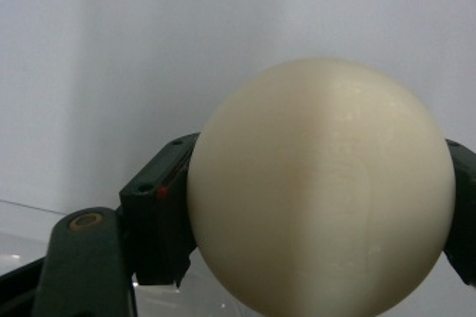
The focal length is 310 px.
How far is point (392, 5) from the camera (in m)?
0.115
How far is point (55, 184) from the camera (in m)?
0.130
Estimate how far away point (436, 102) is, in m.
0.119
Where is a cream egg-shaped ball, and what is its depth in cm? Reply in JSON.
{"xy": [321, 182], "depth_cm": 6.7}
